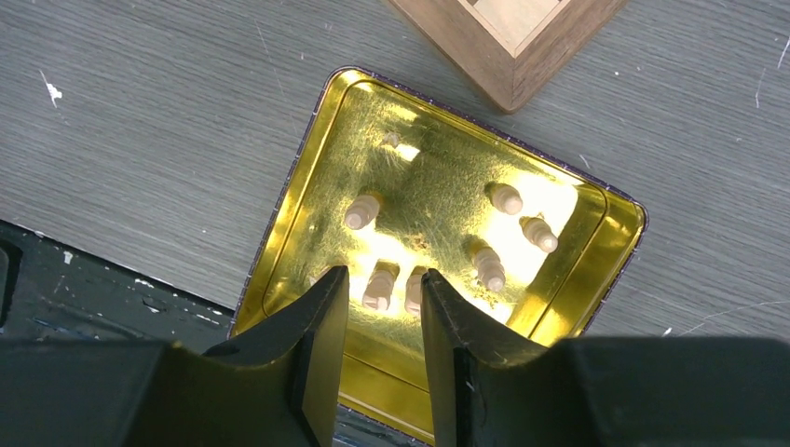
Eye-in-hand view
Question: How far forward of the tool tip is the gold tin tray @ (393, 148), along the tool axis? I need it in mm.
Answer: 111 millimeters

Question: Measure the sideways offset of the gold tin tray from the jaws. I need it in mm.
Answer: 5 millimeters right

